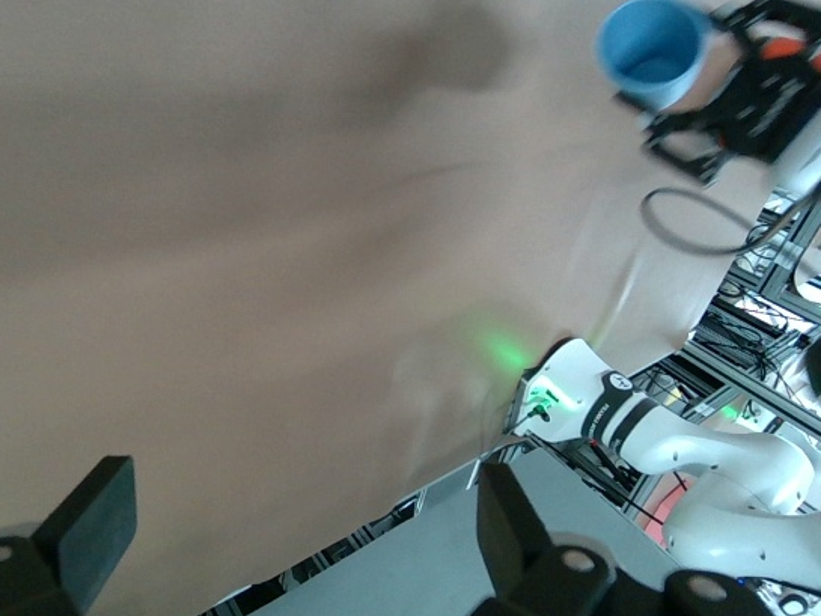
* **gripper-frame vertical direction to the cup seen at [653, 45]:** up
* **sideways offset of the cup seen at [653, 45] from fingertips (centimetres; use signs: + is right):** +25.0
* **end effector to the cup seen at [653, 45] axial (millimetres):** 306
